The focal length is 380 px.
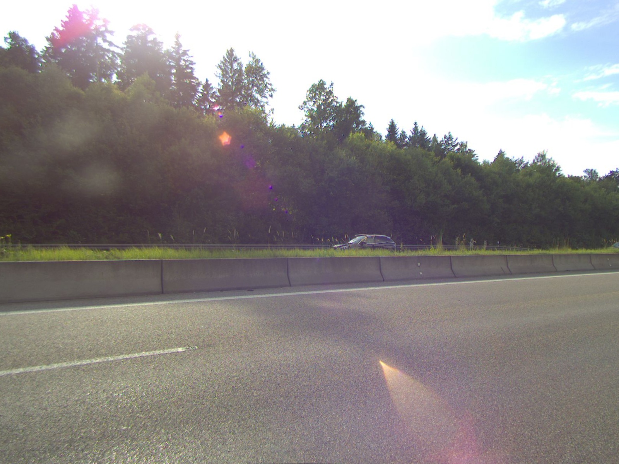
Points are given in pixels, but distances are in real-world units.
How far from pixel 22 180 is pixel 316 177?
76.2ft

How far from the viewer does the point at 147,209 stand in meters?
33.3

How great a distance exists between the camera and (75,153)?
2645 centimetres

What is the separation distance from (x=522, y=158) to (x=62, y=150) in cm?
7474

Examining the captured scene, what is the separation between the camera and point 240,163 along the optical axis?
33226 millimetres

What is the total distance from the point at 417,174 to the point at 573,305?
38182mm

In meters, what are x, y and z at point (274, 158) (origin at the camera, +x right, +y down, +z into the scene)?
(-3.26, -6.49, 34.87)

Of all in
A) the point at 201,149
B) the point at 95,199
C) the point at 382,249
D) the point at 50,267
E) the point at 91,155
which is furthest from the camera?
the point at 201,149

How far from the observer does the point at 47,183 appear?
100ft

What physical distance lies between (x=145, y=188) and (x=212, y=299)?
23.3m

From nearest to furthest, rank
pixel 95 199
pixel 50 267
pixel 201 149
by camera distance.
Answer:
pixel 50 267 → pixel 95 199 → pixel 201 149

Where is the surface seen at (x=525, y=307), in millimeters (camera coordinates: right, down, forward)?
(4565, 1534, 8116)

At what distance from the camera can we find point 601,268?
60.8 ft

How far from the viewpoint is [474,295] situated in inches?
371

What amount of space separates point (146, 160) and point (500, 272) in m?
24.6

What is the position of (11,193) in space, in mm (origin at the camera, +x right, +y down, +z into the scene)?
(-19937, -2470, 25143)

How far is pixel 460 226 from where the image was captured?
47208 mm

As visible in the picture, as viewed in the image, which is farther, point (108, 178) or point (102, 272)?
point (108, 178)

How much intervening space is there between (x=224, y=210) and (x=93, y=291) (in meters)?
24.5

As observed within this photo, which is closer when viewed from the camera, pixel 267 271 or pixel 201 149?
pixel 267 271

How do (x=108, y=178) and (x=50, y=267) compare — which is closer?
(x=50, y=267)

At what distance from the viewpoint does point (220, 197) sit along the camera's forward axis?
33172 millimetres

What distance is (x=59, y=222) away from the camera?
87.3 feet
